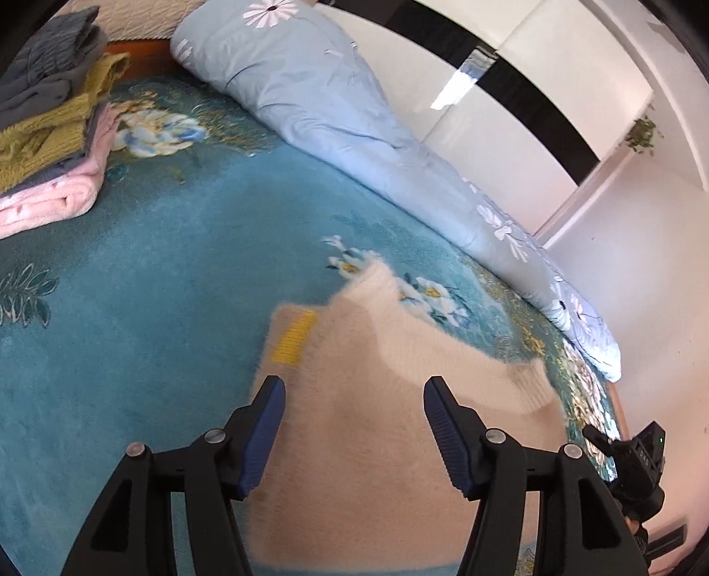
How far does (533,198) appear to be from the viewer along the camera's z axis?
1.571 m

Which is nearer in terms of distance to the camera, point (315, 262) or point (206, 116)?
point (315, 262)

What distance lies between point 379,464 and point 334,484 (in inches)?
1.36

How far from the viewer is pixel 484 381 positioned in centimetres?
26.1

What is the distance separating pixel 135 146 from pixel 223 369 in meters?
0.361

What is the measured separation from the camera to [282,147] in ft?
1.595

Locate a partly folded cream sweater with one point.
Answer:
[376,407]

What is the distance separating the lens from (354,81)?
1.905ft

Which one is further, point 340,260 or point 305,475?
point 340,260

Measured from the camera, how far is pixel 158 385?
138 mm

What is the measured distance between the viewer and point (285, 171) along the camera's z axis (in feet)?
1.387

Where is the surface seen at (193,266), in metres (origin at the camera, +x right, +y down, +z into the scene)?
(-0.137, -0.020, 0.214)

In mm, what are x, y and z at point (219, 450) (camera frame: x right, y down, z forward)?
(-38, 44, 62)

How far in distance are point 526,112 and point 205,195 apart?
12.235ft

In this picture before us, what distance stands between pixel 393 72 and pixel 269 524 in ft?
5.975

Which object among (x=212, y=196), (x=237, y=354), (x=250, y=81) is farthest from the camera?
(x=250, y=81)

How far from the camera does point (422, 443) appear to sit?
0.594 feet

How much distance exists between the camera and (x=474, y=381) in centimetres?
25.4
